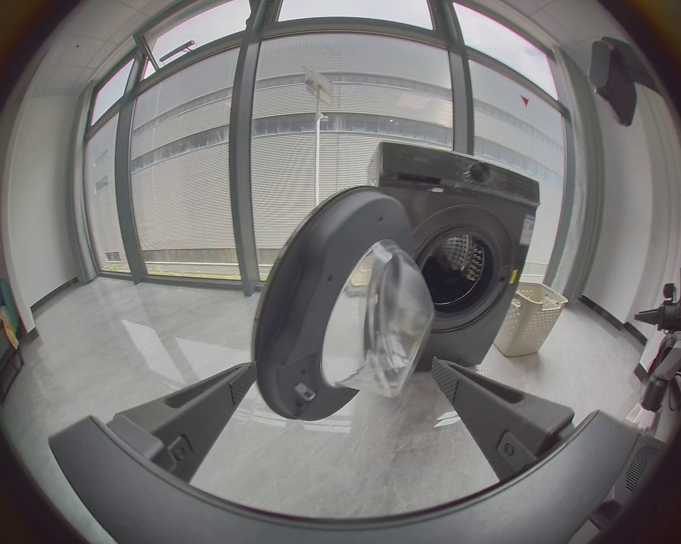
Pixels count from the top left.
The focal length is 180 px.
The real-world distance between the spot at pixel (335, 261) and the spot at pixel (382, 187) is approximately 351 millimeters.
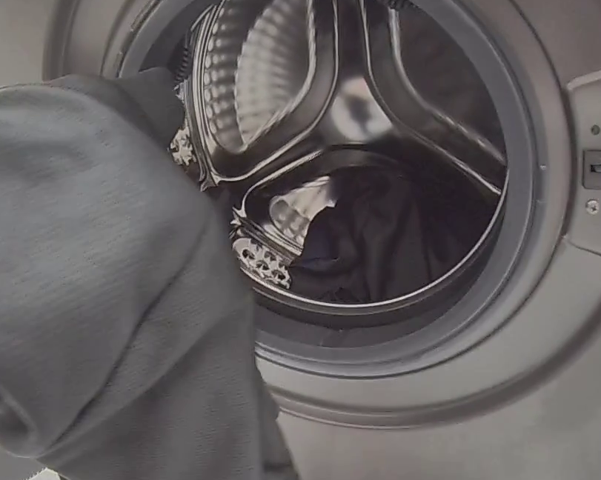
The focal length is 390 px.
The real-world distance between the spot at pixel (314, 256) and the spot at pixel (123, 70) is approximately 298 millimeters.
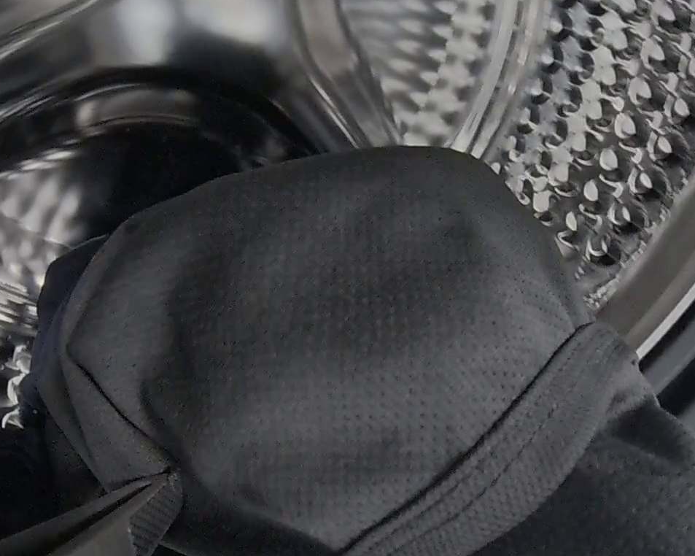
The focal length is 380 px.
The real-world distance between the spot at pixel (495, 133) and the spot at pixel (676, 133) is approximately 158 millimeters.
